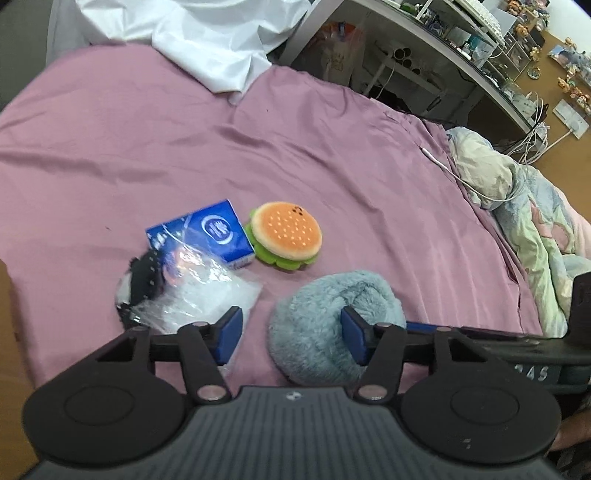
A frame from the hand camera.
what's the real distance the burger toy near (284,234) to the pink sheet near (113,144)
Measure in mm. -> Best guess: 214 mm.
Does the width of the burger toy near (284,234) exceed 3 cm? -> Yes
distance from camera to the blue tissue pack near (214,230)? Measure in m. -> The blue tissue pack near (214,230) sits about 0.203 m away.
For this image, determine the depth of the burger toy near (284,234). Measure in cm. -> Its depth is about 21.8 cm.
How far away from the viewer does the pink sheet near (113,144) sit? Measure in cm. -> 23.8 cm, roughly.
